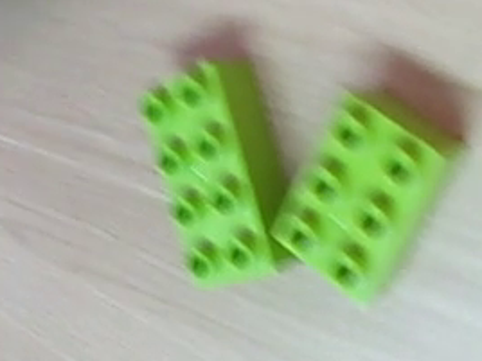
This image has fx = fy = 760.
**Along its longest axis, how long is the green brick at (209,126)? (in mm) Roughly is fine.**
Probably 63 millimeters.

**Before I do anything, I need to know how wide the green brick at (209,126) is. (in mm) Roughly is fine.**
Around 35 millimeters, I'd say.

